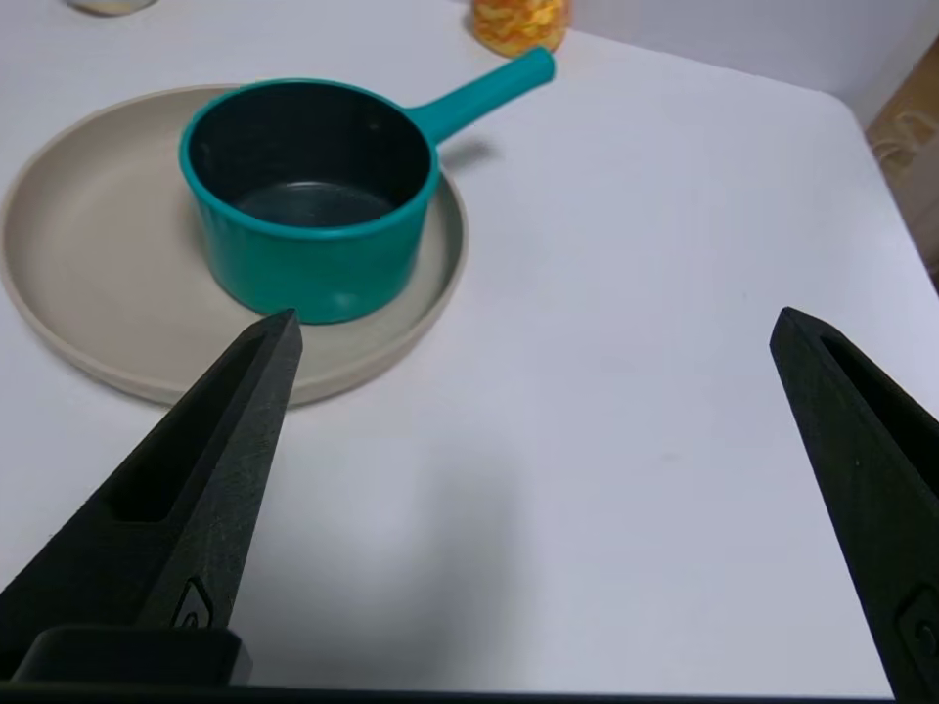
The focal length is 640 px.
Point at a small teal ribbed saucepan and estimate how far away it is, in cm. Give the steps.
Pixel: (306, 154)
Opposite edges: (364, 90), (389, 301)
Apparent span = sqrt((389 - 364)^2 + (301 - 90)^2) = 212 px
Real span: about 10.8 cm
Distance from the camera = focal length * real span / apparent span = 640 * 10.8 / 212 = 32.6 cm
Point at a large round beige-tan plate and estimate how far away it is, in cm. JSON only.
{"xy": [119, 296], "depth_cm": 29.2}
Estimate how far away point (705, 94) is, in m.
0.524
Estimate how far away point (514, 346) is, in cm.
32.6
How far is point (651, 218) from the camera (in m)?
0.411
